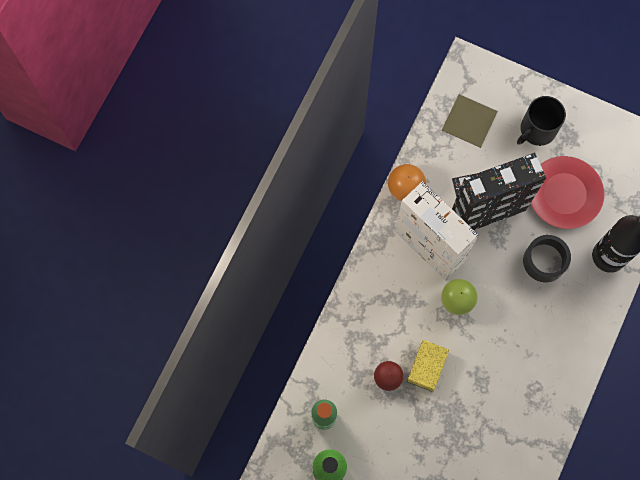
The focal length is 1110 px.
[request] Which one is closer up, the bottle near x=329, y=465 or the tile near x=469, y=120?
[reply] The bottle
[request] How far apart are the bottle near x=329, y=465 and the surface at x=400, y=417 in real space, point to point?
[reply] 0.26 m
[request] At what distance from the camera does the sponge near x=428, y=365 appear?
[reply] 2.33 m
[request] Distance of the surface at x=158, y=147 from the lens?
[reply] 3.42 m
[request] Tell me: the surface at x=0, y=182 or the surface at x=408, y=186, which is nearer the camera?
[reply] The surface at x=408, y=186
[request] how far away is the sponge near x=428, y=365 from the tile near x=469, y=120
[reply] 0.57 m
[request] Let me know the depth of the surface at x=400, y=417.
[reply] 2.34 m
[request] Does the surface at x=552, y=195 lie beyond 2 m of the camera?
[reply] Yes
